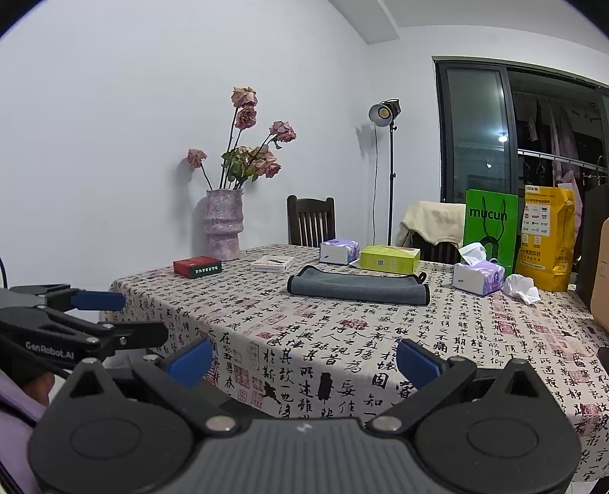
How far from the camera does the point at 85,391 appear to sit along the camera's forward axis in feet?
0.20

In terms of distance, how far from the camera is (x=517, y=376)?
6.9 cm

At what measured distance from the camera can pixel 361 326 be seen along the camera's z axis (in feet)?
1.47

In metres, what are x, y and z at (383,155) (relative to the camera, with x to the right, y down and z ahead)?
(0.609, -0.932, 2.045)

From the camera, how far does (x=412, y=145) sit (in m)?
2.06

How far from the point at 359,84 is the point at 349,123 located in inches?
18.54

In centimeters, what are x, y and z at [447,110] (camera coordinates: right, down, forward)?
(121.9, -141.0, 191.8)

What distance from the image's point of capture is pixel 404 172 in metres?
2.13

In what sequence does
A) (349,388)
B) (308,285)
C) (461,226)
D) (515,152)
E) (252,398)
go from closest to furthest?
(349,388), (252,398), (308,285), (461,226), (515,152)

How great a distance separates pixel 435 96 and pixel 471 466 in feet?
8.62

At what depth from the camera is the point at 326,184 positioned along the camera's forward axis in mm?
1682

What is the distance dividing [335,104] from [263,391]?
72.10 inches

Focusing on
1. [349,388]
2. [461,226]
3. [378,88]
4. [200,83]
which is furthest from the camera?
[378,88]

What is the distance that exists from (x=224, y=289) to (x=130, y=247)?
38.2 cm

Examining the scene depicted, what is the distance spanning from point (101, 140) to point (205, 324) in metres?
0.64

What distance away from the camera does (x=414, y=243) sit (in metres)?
1.68

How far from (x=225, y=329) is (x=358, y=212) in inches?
71.61

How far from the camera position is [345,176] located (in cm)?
188.5

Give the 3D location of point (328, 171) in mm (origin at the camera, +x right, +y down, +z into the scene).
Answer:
(141, -638, 1685)

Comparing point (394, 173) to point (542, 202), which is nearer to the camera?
point (542, 202)

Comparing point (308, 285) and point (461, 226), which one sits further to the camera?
point (461, 226)

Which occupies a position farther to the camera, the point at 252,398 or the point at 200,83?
the point at 200,83

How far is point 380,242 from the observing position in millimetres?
2182
